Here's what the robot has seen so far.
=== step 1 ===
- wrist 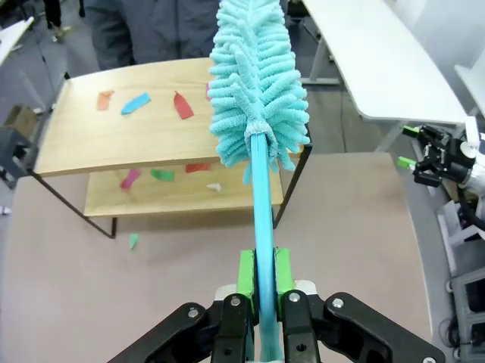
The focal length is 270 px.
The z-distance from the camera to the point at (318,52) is 74.5 inches.
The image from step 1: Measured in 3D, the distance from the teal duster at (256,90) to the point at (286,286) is 4.3 inches.
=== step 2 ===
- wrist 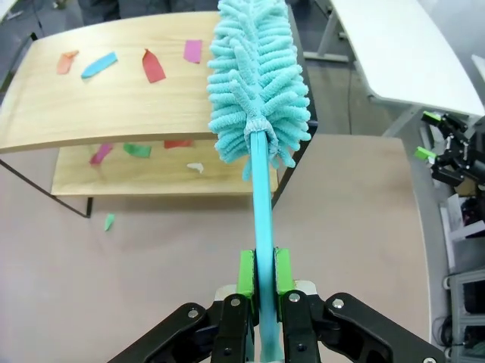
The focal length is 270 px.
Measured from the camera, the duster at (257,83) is 6.2 inches away.
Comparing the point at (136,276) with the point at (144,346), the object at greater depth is the point at (136,276).
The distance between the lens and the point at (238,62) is 6.1 inches.
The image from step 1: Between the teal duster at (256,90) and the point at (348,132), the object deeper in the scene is the point at (348,132).
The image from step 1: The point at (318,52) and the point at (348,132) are 26.1 inches apart.
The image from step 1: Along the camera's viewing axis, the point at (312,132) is 73.6 inches out.
